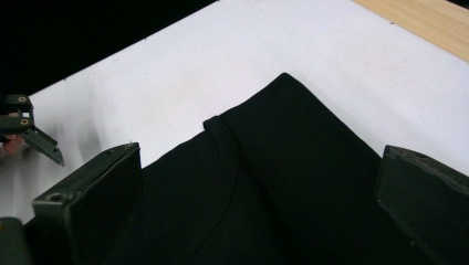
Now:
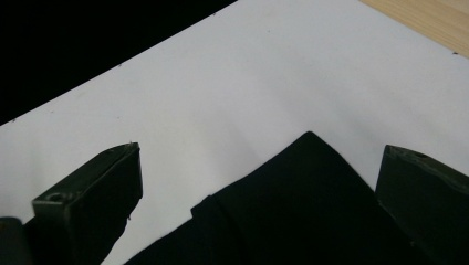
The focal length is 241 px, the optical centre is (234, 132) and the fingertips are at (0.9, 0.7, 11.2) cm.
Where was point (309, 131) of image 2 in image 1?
[285, 72]
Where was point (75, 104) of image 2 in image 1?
[112, 66]
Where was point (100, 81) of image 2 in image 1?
[129, 50]
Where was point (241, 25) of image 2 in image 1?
[240, 8]
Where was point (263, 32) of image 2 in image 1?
[257, 12]
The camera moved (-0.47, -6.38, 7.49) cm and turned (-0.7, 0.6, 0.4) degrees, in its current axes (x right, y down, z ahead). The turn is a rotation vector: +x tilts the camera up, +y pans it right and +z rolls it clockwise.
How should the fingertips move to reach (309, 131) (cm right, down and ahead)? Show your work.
In image 1: (285, 72)
Lens distortion: small
Without the rotation = (285, 72) rotated by (0.7, -0.6, -0.4) degrees = (282, 69)
Parallax in y = 69 - 131 = -62 px
Pixels from centre = 69 - 132 = -63 px
Depth = (focal length * move down - pixels from centre * move ahead) / parallax = (241 * (-6.38) - (-63) * 7.49) / (-62) = (-1537.58 - (-471.87)) / (-62) = -1065.71 / (-62) = 17.2 cm
Right of the camera = (x - centre x) * depth / focal length = (309 - 234) * 17.2 / 241 = 5.4 cm
Down from the camera = (y - centre y) * depth / focal length = (131 - 132) * 17.2 / 241 = -0.1 cm
Offset = (right, down, depth) - fingertips = (5.4, -0.1, 17.2) - (0.9, 0.7, 11.2) = (4.5, -0.8, 6.0) cm
Between the fingers? no
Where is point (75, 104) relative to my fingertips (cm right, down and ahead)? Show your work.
In image 1: (112, 66)
Lens distortion: small
Without the rotation = (112, 66) rotated by (0.7, -0.6, -0.4) degrees = (108, 63)
Parallax in y = 63 - 104 = -41 px
Pixels from centre = 63 - 132 = -69 px
Depth = (focal length * move down - pixels from centre * move ahead) / parallax = (241 * (-6.38) - (-69) * 7.49) / (-41) = (-1537.58 - (-516.81)) / (-41) = -1020.77 / (-41) = 24.9 cm
Right of the camera = (x - centre x) * depth / focal length = (75 - 234) * 24.9 / 241 = -16.4 cm
Down from the camera = (y - centre y) * depth / focal length = (104 - 132) * 24.9 / 241 = -2.9 cm
Offset = (right, down, depth) - fingertips = (-16.4, -2.9, 24.9) - (0.9, 0.7, 11.2) = (-17.3, -3.6, 13.7) cm
Between the fingers? no
